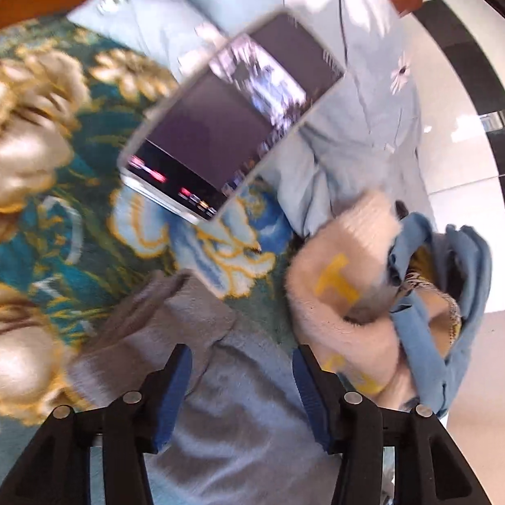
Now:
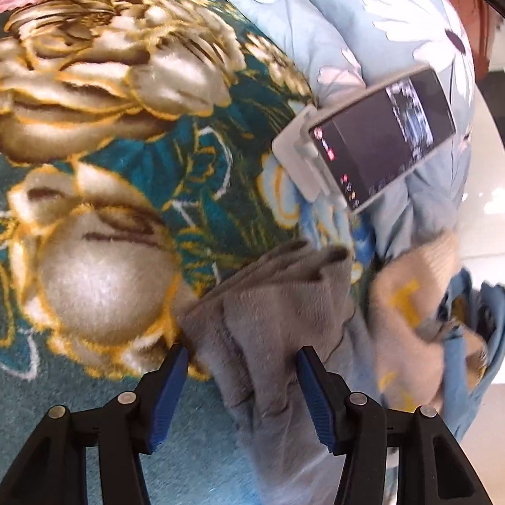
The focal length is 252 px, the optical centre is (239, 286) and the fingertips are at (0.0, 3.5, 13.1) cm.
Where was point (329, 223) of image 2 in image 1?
[213, 225]
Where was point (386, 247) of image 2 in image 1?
[301, 224]
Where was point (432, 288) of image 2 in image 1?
[365, 258]
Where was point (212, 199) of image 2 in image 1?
[67, 266]
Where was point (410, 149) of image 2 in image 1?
[269, 122]
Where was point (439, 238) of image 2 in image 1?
[360, 201]
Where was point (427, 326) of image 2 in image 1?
[374, 296]
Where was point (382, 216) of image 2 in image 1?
[283, 194]
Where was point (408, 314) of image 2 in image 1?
[342, 291]
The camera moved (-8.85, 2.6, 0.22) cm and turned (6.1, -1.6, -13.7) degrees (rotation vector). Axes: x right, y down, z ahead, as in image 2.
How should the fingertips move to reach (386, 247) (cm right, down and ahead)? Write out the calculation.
Same point in image 1: (301, 224)
Lens distortion: too large to triangulate
Depth by eye ≈ 25.6 cm
Right of the camera ≈ 17.2 cm
Down from the camera ≈ -4.6 cm
From the fingertips = (right, down, depth) − fingertips = (17.2, -4.6, 25.6) − (0.0, 3.5, 13.1) = (17.2, -8.1, 12.5) cm
Between the fingers? no
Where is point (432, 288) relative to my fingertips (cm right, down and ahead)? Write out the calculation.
Same point in image 1: (365, 258)
Lens distortion: too large to triangulate
Depth by eye ≈ 22.8 cm
Right of the camera ≈ 22.2 cm
Down from the camera ≈ 0.2 cm
From the fingertips = (right, down, depth) − fingertips = (22.2, 0.2, 22.8) − (0.0, 3.5, 13.1) = (22.2, -3.3, 9.7) cm
Between the fingers? no
